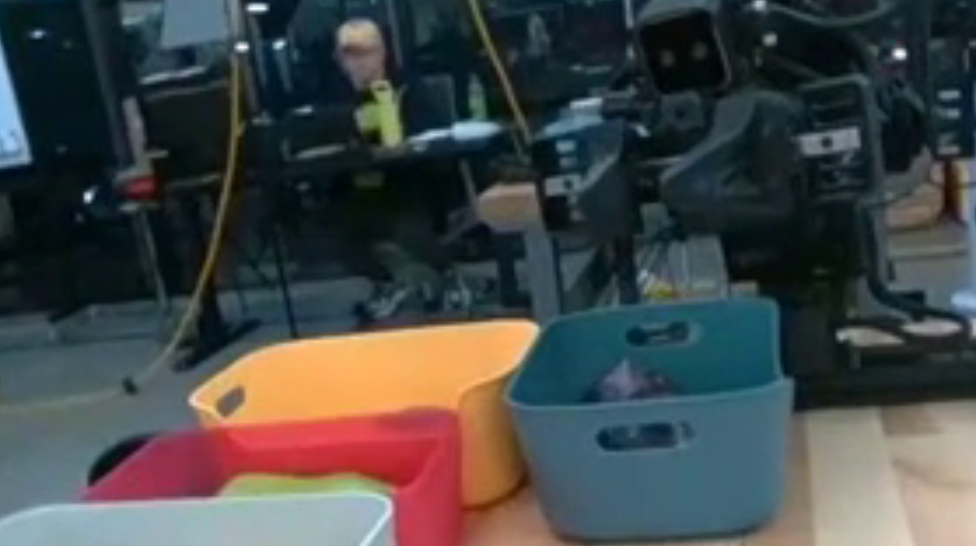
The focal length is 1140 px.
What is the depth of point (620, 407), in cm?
54.7
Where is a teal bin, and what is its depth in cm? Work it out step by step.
Location: (648, 467)
Edge pixels: (518, 433), (787, 411)
Apparent span = √((787 - 518)² + (433 - 411)²) = 270 px
Physical span ≈ 13.1 cm
Distance = focal length · physical span / apparent span = 1140 · 13.1 / 270 = 55.3 cm
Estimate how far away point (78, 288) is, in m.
4.564
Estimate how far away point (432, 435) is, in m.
0.631
